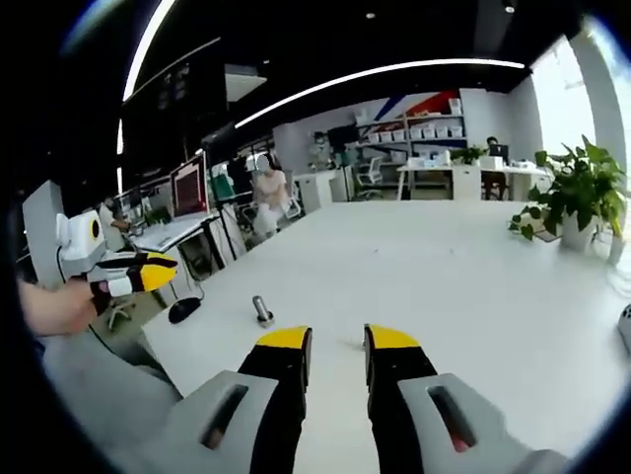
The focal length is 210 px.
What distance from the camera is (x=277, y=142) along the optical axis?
6.18 meters

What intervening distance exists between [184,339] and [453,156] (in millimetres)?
3826

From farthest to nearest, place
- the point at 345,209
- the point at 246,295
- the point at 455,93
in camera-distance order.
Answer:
1. the point at 455,93
2. the point at 345,209
3. the point at 246,295

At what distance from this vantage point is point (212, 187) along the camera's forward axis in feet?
5.68

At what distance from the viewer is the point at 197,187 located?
668mm

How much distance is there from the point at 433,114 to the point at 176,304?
5.90 m

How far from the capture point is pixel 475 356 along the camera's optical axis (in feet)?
0.72

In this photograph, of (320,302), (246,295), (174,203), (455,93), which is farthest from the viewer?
(455,93)

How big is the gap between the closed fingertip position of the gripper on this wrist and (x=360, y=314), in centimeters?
27.2

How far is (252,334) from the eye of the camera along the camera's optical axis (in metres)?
0.36

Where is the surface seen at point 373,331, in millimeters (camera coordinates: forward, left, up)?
(96, -20, -49)

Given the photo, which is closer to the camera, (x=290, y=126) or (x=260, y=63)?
(x=260, y=63)

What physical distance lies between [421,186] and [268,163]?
380.0 centimetres

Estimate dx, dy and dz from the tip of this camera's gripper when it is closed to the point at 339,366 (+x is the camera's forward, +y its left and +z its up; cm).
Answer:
(14.3, 0.2, -14.7)

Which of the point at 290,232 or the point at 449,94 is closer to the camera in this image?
the point at 290,232

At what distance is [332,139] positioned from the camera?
4078 mm

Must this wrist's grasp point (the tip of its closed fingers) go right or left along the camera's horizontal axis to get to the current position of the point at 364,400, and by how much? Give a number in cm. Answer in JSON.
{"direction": "right", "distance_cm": 2.9}

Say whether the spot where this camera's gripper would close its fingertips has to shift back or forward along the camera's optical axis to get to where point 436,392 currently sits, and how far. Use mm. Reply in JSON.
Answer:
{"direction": "back", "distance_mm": 80}

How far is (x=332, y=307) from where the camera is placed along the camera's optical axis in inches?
16.09

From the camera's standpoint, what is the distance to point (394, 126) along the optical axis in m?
5.00

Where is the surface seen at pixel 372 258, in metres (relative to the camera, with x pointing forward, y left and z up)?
(0.576, -0.108, -0.069)

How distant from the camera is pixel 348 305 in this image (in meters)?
0.41

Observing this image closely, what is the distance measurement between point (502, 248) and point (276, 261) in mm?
715

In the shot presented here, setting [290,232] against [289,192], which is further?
[289,192]

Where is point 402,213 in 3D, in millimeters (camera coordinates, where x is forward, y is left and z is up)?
(903, -312, 90)

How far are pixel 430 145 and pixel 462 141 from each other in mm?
913

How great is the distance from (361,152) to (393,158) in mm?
1000
